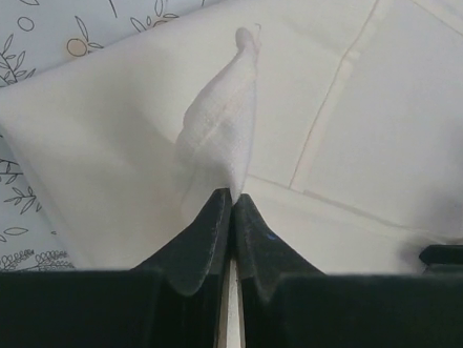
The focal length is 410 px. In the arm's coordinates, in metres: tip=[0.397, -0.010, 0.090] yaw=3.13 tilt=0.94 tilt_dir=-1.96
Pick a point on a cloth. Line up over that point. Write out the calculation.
Cloth: at (357, 206)
Where the gripper would land: (180, 185)
Error right in the image ≈ 0.117 m
Error up in the image ≈ -0.020 m
Image right, in the arm's axes = (cos(yaw), sin(yaw)) = (cos(3.13), sin(3.13)) = (-1.000, 0.012)
Image up, in the arm's axes = (-sin(yaw), cos(yaw)) = (-0.012, -1.000)
Move = error right × image right + error up × image up = 0.117 × (-1.000, 0.012) + (-0.020) × (-0.012, -1.000) = (-0.117, 0.021) m
New position = tip + move = (0.397, -0.010) + (-0.117, 0.021) = (0.280, 0.011) m
Length of the move = √((-0.117)² + 0.021²) = 0.119 m
Lined up to begin with (within 0.02 m)? 0.119 ≥ 0.02, so no
